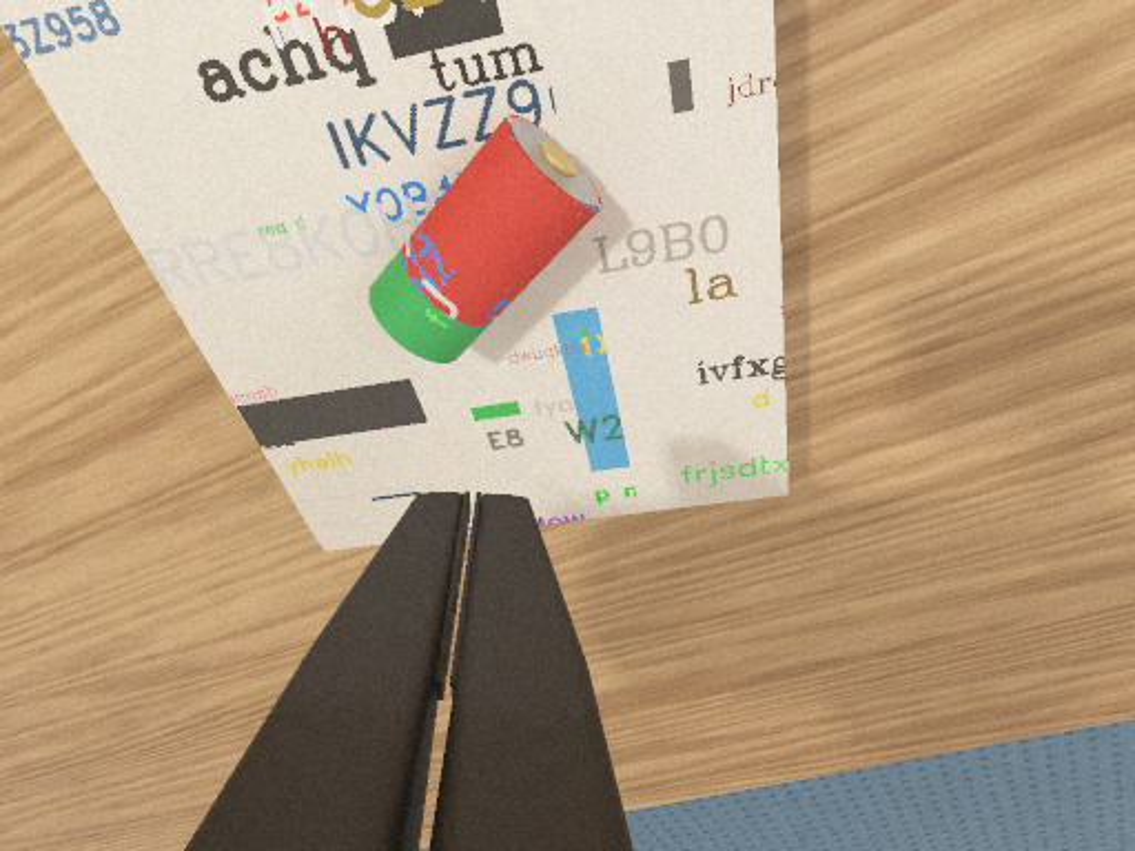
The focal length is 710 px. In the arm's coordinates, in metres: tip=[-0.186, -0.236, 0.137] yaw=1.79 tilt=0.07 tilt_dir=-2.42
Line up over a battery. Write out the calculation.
Battery: at (484, 242)
Going straight down, the gripper lands at: (518, 280)
Offset right in the picture ≈ -0.006 m
Offset up in the picture ≈ 0.010 m
Picture right, in the arm's axes = (cos(yaw), sin(yaw)) = (cos(1.79), sin(1.79)) = (-0.217, 0.976)
Picture up, in the arm's axes = (-sin(yaw), cos(yaw)) = (-0.976, -0.217)
Move = offset right · picture right + offset up · picture up = -0.006 · (-0.217, 0.976) + 0.010 · (-0.976, -0.217) = (-0.008, -0.008) m
New position = tip + move = (-0.186, -0.236) + (-0.008, -0.008) = (-0.194, -0.244) m
Distance to move = √((-0.008)² + (-0.008)²) = 0.011 m
Lined up to begin with (within 0.02 m)? 0.011 < 0.02, so yes
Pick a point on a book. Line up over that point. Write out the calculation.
Book: at (353, 151)
Going straight down, the gripper lands at: (518, 280)
Offset right in the picture ≈ -0.038 m
Offset up in the picture ≈ 0.018 m
Picture right, in the arm's axes = (cos(yaw), sin(yaw)) = (cos(1.79), sin(1.79)) = (-0.217, 0.976)
Picture up, in the arm's axes = (-sin(yaw), cos(yaw)) = (-0.976, -0.217)
Move = offset right · picture right + offset up · picture up = -0.038 · (-0.217, 0.976) + 0.018 · (-0.976, -0.217) = (-0.009, -0.041) m
New position = tip + move = (-0.186, -0.236) + (-0.009, -0.041) = (-0.195, -0.277) m
Distance to move = √((-0.009)² + (-0.041)²) = 0.042 m
Lined up to begin with (within 0.02 m)? 0.042 ≥ 0.02, so no
